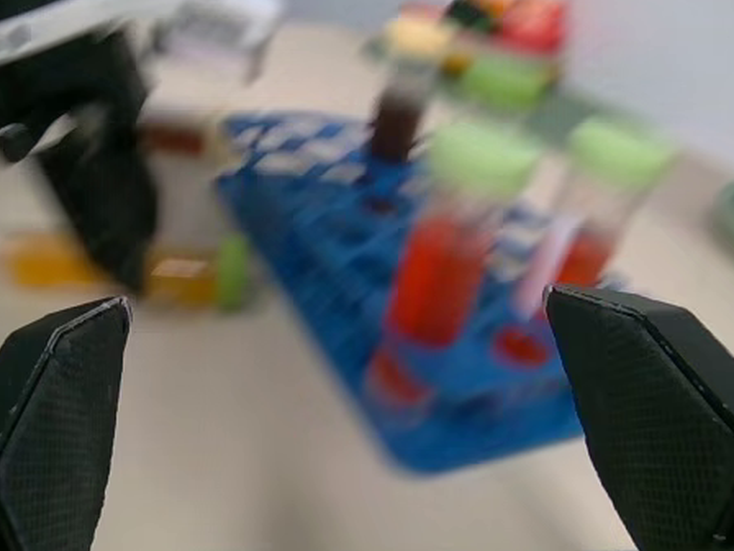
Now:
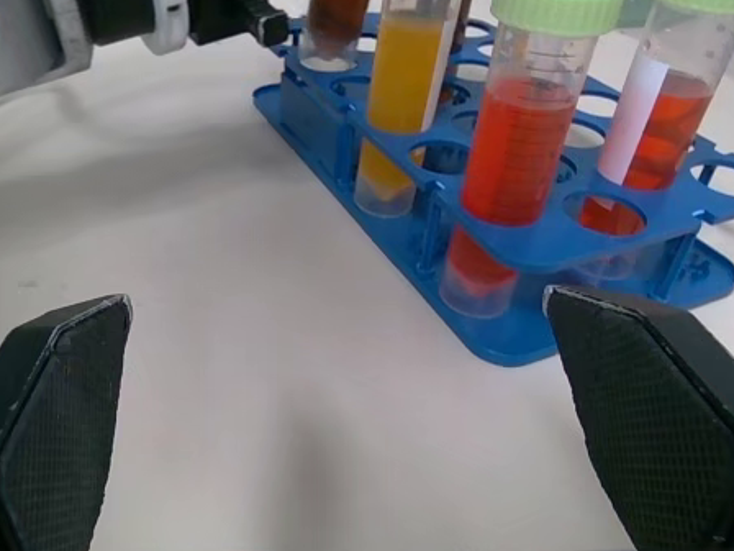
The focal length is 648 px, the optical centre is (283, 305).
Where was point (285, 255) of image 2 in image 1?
[224, 345]
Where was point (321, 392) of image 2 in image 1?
[241, 487]
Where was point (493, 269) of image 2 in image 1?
[413, 384]
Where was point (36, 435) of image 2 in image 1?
on the gripper
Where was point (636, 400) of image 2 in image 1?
on the gripper
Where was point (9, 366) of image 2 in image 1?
on the gripper
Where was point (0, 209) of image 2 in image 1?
out of view
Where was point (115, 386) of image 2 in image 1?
on the gripper
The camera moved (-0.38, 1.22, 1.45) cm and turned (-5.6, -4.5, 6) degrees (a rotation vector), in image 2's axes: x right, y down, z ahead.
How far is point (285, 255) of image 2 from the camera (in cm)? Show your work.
In image 1: (224, 345)
Lens distortion: small
Corrected for the turn = (224, 345) rotated by (5.6, 4.5, -6) degrees = (276, 285)
Shift in y = 285 - 255 = 30 px
Pixels from centre = 285 - 305 = -20 px
Depth = (focal length × move down - pixels from centre × move ahead) / shift = (648 × 1.22 - (-20) × 1.45) / 30 = (790.56 - (-29)) / 30 = 819.56 / 30 = 27.3 cm
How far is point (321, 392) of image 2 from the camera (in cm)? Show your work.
In image 1: (241, 487)
Lens distortion: small
Corrected for the turn = (241, 487) rotated by (5.6, 4.5, -6) degrees = (308, 421)
Shift in y = 421 - 392 = 29 px
Pixels from centre = 421 - 305 = 116 px
Depth = (focal length × move down - pixels from centre × move ahead) / shift = (648 × 1.22 - 116 × 1.45) / 29 = (790.56 - 168.2) / 29 = 622.36 / 29 = 21.5 cm
